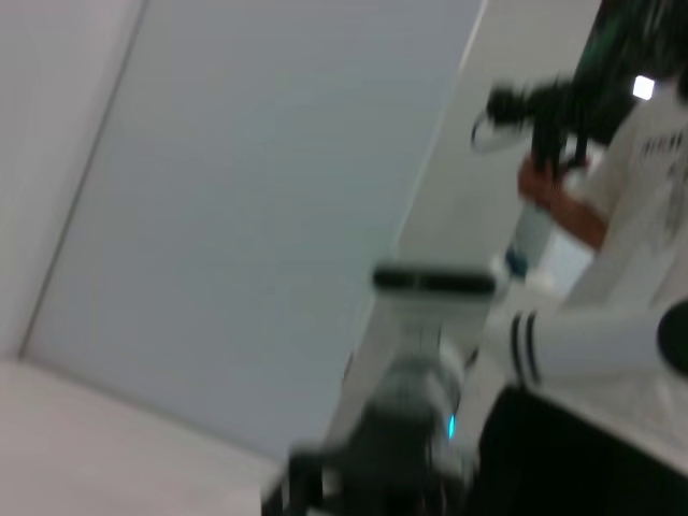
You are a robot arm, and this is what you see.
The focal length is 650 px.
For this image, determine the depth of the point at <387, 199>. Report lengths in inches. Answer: 31.7
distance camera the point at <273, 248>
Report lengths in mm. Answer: 806
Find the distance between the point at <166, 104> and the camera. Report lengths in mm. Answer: 805
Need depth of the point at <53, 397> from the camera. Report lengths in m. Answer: 0.726
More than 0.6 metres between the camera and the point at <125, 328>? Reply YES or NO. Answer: YES.
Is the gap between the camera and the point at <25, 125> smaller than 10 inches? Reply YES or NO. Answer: NO.
